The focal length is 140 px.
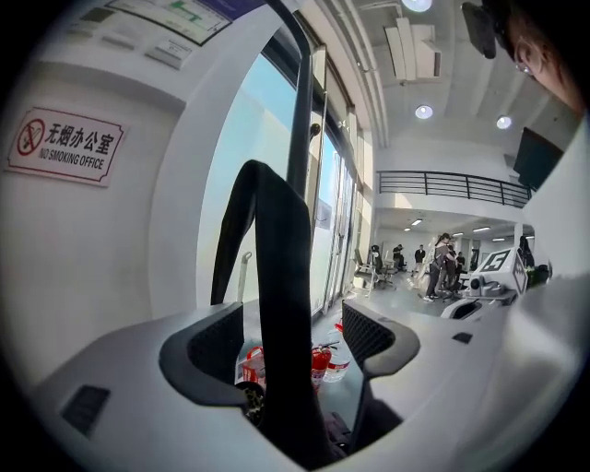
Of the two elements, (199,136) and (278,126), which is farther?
(278,126)

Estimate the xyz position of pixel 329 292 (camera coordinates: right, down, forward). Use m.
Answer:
(0.495, 0.811, 1.886)

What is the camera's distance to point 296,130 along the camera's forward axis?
15.0 cm

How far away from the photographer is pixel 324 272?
69.60 inches

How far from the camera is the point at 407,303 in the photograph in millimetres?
2265

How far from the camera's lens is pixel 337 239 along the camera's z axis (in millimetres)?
1863

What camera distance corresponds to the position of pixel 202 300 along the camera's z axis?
55.1 cm

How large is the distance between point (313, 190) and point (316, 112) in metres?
0.92

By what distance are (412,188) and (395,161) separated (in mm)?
1027

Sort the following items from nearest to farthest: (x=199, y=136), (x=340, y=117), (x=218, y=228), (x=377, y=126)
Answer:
(x=199, y=136) < (x=218, y=228) < (x=340, y=117) < (x=377, y=126)

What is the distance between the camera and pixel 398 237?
4778 millimetres

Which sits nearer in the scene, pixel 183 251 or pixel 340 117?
pixel 183 251

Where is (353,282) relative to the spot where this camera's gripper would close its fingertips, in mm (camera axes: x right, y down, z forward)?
(1458, 1108, 3135)

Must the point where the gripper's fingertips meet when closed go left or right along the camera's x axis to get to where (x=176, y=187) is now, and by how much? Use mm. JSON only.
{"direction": "left", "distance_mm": 217}

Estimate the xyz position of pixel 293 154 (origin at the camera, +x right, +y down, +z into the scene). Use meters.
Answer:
(-0.002, -0.097, 0.150)

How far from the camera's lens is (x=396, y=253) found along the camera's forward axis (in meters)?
4.77

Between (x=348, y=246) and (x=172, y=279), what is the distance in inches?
103.99

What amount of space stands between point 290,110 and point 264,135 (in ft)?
1.55

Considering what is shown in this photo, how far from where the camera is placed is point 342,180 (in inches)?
76.24

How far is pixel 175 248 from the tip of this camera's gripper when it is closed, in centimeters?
24.5

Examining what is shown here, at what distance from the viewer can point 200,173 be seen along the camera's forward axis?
226mm

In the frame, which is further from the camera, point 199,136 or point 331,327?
point 331,327

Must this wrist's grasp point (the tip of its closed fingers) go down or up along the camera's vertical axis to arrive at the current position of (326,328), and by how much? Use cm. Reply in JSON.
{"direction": "down", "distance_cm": 111.7}

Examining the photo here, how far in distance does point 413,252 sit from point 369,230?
3194 mm

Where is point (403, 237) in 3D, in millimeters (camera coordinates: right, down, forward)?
(4270, 40, 4688)

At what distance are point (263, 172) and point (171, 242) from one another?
0.23 meters

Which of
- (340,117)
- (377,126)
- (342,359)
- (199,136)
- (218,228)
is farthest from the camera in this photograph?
(377,126)
